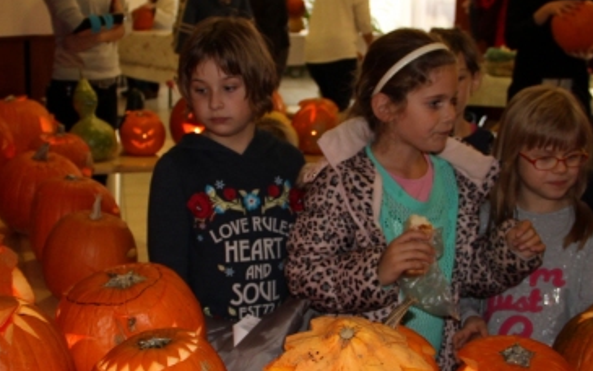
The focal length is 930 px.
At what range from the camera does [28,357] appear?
1.65 meters

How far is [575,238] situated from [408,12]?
18.2m

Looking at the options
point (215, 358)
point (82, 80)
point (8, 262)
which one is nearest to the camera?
point (215, 358)

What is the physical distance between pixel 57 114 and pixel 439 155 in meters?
3.10

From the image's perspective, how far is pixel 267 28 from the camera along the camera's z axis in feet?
31.8

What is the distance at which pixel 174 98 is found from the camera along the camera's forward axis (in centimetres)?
1389

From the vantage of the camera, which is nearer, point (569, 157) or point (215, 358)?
point (215, 358)

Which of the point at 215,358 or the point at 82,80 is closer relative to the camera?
the point at 215,358

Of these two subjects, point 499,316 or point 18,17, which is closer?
point 499,316

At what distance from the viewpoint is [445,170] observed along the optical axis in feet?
7.63

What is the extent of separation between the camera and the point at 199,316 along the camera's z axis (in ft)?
6.67

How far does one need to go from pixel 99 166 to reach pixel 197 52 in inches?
69.7

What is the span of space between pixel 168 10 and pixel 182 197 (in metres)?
11.8

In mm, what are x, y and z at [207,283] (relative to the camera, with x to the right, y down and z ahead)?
(-235, 258, 2434)

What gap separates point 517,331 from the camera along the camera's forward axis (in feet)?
8.03

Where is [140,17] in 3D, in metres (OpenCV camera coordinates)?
(-2.02, -2.17, 12.11)

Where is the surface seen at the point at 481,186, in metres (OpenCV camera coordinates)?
(0.46, 0.00, 2.33)

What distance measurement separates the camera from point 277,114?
4.51 m

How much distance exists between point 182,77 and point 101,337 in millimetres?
821

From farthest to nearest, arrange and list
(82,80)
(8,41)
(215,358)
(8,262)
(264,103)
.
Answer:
(8,41)
(82,80)
(264,103)
(8,262)
(215,358)

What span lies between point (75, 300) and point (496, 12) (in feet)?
21.9

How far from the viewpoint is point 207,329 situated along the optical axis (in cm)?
207

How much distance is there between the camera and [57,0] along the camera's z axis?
15.7 ft
